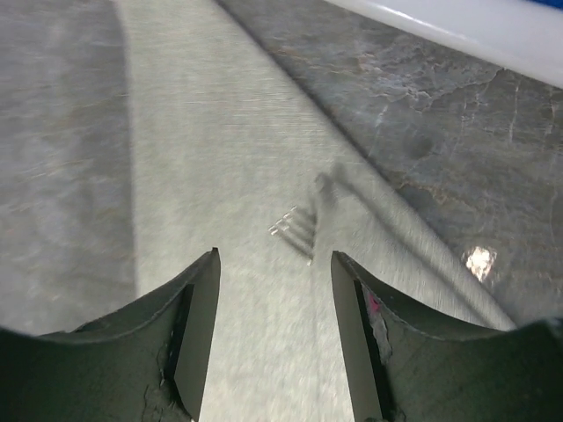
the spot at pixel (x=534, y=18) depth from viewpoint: 2.9 inches
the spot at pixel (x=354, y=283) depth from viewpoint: 4.2 inches
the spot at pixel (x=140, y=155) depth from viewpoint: 9.8 inches
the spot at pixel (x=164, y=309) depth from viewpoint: 3.4 inches
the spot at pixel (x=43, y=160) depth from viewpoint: 11.5 inches
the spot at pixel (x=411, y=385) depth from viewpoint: 2.5 inches
